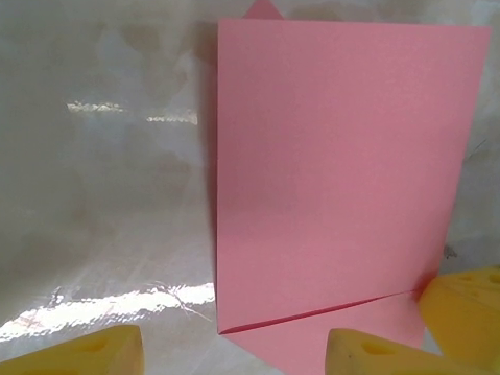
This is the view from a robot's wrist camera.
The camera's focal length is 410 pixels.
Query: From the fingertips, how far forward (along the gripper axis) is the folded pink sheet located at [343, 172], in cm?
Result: 5.4 cm more.
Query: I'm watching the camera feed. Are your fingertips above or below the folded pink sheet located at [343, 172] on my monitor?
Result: The fingertips appear below the folded pink sheet located at [343, 172] in the picture.
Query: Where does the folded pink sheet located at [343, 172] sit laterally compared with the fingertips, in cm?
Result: That's 3.5 cm to the right.
